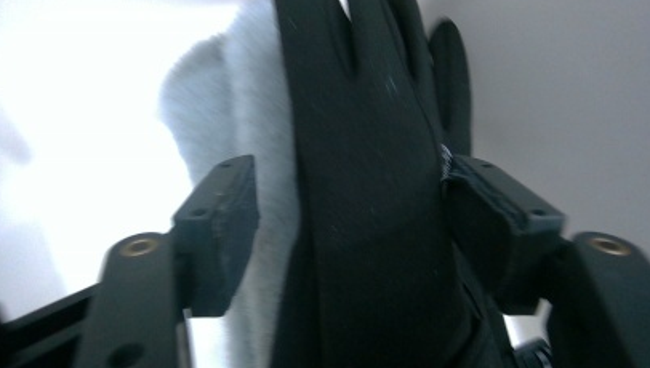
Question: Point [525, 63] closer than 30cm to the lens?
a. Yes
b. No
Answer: a. Yes

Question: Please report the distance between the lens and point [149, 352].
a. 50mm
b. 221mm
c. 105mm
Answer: a. 50mm

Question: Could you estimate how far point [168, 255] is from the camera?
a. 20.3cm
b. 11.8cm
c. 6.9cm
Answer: c. 6.9cm

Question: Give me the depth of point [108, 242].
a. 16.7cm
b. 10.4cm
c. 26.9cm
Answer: a. 16.7cm

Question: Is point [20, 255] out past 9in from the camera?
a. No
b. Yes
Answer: a. No

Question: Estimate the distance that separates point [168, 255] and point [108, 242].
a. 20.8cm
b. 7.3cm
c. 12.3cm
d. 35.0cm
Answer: c. 12.3cm

